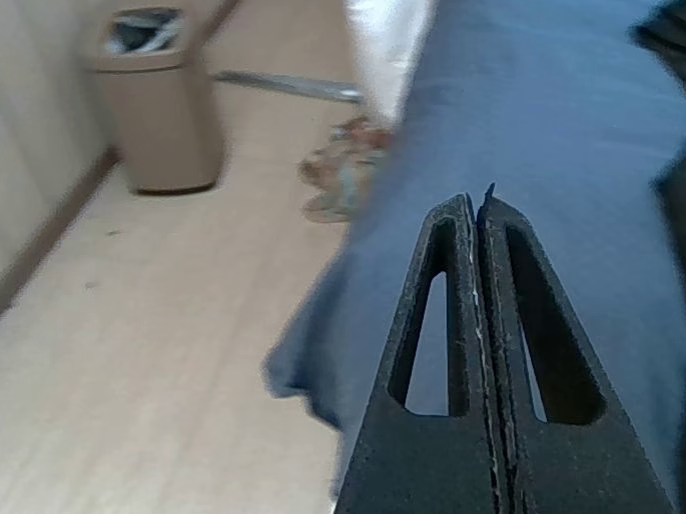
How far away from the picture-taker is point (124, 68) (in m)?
1.202

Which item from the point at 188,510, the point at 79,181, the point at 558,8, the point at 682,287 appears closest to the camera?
the point at 682,287

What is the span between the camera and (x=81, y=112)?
4.419 feet

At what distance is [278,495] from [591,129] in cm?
77.7

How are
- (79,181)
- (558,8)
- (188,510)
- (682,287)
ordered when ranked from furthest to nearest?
(79,181), (188,510), (558,8), (682,287)

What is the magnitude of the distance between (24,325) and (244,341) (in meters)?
0.396

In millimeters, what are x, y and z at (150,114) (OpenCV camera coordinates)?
(-362, -272, 1279)

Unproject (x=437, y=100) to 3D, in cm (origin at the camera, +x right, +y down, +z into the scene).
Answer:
(7.3, -12.1, 49.6)

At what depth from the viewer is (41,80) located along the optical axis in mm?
1225

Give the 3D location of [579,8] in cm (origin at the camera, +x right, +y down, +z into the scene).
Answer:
(21.0, -22.2, 55.4)

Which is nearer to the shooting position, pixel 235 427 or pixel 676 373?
pixel 676 373

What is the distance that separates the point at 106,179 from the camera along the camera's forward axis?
4.744 ft

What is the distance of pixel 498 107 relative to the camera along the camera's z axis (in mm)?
461

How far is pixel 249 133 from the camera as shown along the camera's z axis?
1492mm

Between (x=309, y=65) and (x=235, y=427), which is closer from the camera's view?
(x=235, y=427)

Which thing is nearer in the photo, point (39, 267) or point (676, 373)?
point (676, 373)

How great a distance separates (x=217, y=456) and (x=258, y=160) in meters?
0.654

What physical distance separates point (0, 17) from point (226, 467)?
2.649ft

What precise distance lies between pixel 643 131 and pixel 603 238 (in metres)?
0.124

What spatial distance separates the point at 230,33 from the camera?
5.926 ft

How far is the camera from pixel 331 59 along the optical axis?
1712 mm

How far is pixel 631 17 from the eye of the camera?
542 millimetres

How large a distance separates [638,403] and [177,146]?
3.752ft
